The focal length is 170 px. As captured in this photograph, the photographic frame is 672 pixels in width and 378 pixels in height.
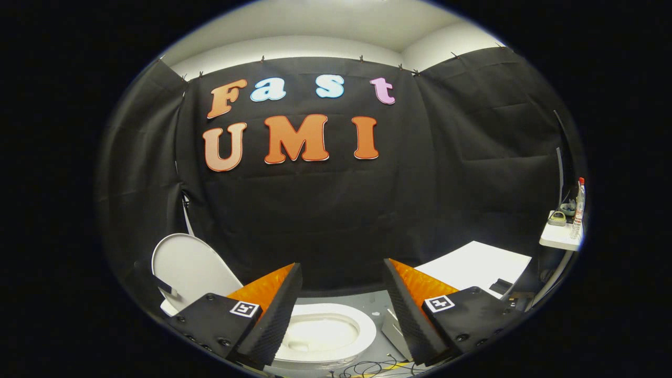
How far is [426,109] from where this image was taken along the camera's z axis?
127.4 centimetres

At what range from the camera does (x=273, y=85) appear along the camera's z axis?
96.6cm

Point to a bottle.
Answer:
(579, 207)

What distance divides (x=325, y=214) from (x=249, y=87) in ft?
4.169

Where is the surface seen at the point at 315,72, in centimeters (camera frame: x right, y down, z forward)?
(-20.7, -116.3, 104.1)

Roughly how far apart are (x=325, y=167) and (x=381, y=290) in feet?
4.437

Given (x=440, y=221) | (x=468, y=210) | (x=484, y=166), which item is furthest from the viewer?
(x=440, y=221)

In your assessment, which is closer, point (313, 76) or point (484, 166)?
point (484, 166)

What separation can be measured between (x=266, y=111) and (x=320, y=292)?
5.589ft

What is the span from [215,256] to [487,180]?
1.580 m

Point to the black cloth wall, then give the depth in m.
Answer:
(325,210), 1.135 m

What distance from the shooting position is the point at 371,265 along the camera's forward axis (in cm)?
128.2

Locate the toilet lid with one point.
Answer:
[191,268]

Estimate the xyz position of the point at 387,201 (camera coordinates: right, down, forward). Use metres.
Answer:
(0.334, 0.048, 1.216)

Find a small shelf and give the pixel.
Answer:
(559, 238)

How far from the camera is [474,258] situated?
0.545 meters

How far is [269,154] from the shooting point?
1.002m

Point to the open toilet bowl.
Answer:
(328,333)

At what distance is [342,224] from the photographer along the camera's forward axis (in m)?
1.172

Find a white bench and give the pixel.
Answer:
(480,265)

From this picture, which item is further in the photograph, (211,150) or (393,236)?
(393,236)

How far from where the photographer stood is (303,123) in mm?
1026

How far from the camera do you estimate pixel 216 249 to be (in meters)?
1.106
